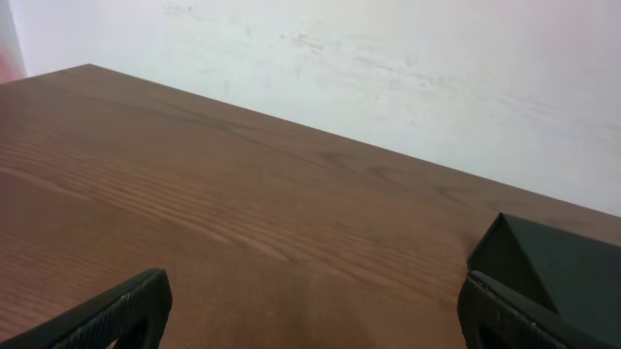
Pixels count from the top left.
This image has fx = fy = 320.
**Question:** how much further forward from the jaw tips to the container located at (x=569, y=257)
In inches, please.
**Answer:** 6.5 inches

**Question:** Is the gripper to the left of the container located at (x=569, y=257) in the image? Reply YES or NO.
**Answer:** YES

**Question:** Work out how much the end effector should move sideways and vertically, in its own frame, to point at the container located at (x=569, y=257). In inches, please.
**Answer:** right 9.7 inches, then down 5.2 inches

